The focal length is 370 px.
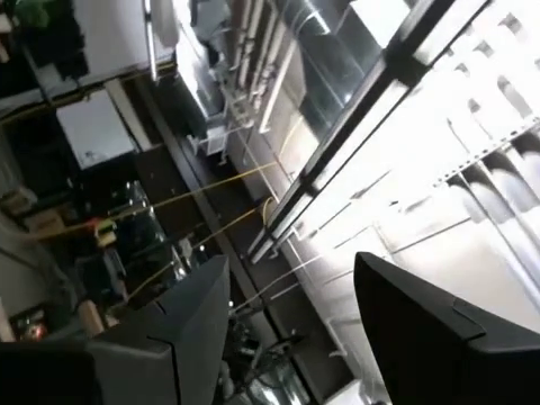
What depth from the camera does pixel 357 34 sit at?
9.258 ft

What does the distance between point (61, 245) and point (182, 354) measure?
5962 millimetres

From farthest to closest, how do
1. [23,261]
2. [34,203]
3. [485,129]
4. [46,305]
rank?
1. [34,203]
2. [23,261]
3. [46,305]
4. [485,129]

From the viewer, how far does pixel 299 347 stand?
5.235 metres

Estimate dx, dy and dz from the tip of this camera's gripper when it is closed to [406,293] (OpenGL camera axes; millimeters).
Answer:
(23, 1, 31)

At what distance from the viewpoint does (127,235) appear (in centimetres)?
503.3

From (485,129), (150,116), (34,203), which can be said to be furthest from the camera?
(150,116)

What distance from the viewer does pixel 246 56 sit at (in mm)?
3908

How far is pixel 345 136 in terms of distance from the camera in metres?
2.675

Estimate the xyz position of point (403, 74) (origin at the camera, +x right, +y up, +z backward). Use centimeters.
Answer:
(74.1, 71.3, -205.9)

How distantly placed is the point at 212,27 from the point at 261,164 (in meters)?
1.947

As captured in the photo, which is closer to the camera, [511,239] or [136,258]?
[511,239]

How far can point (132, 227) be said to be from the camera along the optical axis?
5073mm

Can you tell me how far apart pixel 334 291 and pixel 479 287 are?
2.278 m

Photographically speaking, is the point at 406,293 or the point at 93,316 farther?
the point at 93,316

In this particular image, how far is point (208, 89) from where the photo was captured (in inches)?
184.24

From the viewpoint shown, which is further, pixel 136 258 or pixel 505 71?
pixel 136 258

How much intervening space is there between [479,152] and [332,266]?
2641 millimetres

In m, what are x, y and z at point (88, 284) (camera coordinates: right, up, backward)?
(-2.623, -1.174, -5.125)

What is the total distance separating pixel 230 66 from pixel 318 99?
129.3 centimetres

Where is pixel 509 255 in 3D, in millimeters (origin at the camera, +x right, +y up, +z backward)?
(1513, -339, -2343)

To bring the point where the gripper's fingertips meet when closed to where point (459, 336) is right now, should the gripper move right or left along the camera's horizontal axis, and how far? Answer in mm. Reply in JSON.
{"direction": "right", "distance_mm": 25}

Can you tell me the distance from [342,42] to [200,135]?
2732 mm

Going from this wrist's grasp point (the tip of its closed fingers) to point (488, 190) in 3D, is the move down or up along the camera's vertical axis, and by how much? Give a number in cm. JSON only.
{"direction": "up", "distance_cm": 9.7}

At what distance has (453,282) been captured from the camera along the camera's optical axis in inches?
118.49

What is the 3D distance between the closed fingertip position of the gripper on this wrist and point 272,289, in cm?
554.9

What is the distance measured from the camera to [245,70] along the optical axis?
4.050 m
